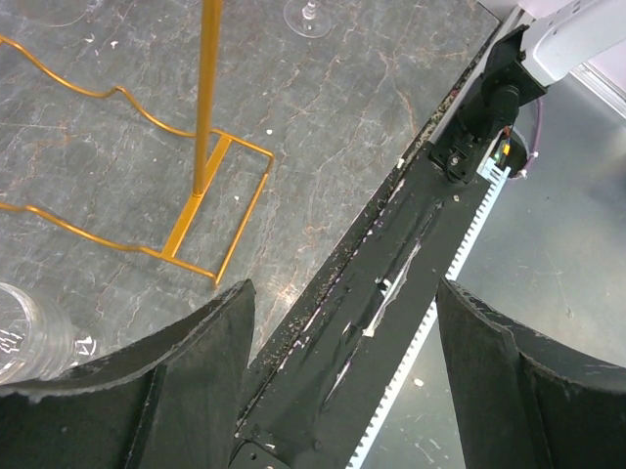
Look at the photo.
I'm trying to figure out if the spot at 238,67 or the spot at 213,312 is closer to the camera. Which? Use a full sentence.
Out of the spot at 238,67 and the spot at 213,312, closest to the camera is the spot at 213,312.
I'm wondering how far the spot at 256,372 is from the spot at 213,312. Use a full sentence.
The segment joining the spot at 213,312 and the spot at 256,372 has a length of 35.3 cm.
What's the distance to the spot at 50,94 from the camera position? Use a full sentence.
The camera sees the spot at 50,94 at a depth of 47.8 cm.
